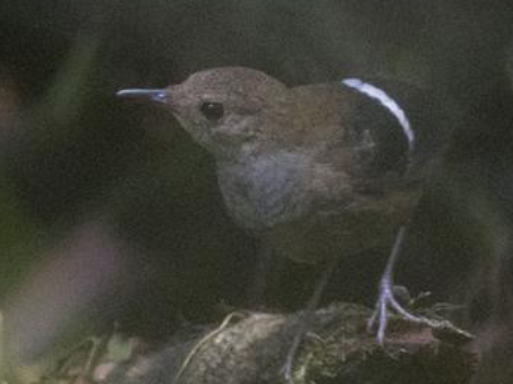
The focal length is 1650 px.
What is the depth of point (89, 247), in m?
0.406
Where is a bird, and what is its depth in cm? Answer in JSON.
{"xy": [315, 161], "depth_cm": 38.2}
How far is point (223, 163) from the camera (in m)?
0.385
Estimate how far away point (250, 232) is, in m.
0.390
